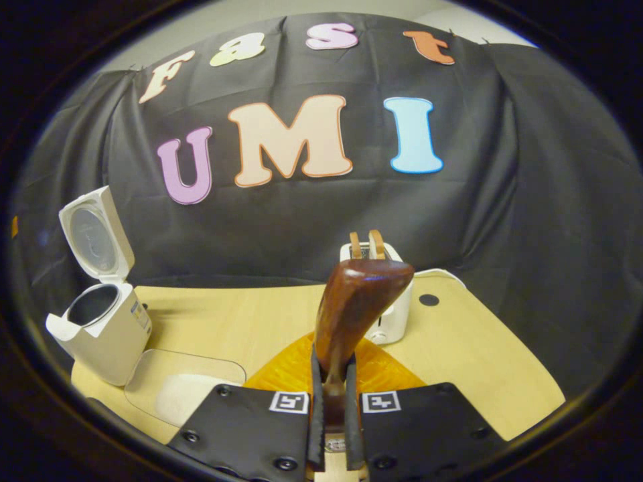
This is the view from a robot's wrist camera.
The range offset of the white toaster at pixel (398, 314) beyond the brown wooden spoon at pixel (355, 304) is 10.4 in.
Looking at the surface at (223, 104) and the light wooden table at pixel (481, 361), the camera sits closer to the light wooden table at pixel (481, 361).
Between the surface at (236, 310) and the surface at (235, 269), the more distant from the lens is the surface at (235, 269).
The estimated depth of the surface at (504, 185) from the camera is 20.9 in.
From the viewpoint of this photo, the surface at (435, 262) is 26.8 in away.
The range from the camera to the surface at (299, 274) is 30.7 in.
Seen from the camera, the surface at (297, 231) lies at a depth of 28.2 in.
